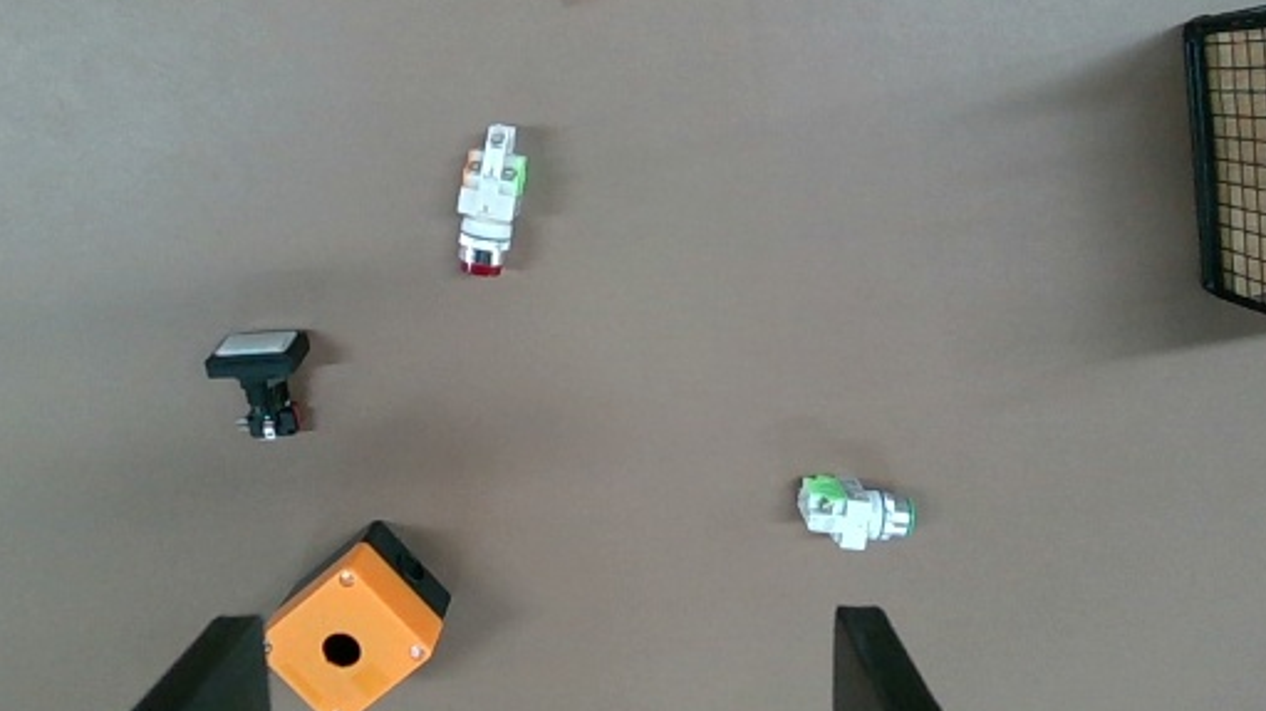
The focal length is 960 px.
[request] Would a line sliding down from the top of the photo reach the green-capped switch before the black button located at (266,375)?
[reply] no
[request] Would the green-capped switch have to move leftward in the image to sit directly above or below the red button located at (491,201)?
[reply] yes
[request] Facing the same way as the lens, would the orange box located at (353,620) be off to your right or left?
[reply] left
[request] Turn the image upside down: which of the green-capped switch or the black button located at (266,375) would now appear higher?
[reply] the green-capped switch
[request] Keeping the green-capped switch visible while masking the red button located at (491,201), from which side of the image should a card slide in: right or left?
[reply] left
